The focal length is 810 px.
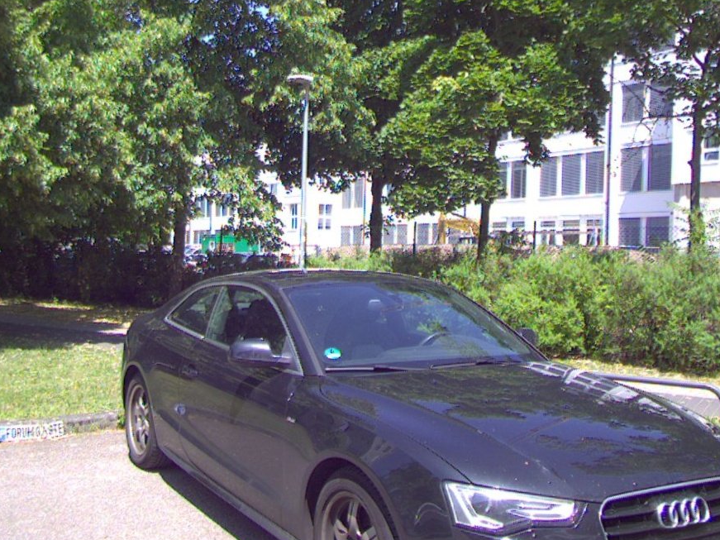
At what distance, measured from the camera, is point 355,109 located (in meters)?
16.2

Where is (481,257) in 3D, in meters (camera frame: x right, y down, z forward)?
(2.09, -0.21, 14.64)

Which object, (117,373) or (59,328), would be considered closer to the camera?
(117,373)

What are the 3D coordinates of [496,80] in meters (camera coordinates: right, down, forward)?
(2.32, -3.16, 14.35)

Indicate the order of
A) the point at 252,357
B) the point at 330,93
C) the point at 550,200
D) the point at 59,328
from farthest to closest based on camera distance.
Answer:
the point at 550,200 → the point at 330,93 → the point at 59,328 → the point at 252,357

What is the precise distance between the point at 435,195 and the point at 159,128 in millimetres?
5109

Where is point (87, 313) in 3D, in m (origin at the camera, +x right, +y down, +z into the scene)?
(-5.77, 0.87, 16.71)

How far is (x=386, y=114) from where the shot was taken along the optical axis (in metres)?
15.2

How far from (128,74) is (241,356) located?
12.2 meters

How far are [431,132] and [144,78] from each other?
5.36 metres

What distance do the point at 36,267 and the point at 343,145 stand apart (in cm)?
1289

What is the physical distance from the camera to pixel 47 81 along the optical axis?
10.9 meters

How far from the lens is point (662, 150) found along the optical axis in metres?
50.9

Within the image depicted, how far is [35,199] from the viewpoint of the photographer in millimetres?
11969

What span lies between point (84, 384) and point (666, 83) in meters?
10.2

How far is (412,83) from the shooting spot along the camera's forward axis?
1535cm

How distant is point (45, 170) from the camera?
10.9 meters

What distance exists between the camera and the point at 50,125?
11.4 metres

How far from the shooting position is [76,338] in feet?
41.3

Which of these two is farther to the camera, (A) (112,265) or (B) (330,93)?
(A) (112,265)

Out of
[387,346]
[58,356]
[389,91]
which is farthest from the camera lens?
[389,91]

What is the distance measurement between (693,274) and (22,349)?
9.47 meters

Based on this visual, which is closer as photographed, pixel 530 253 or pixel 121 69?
pixel 530 253
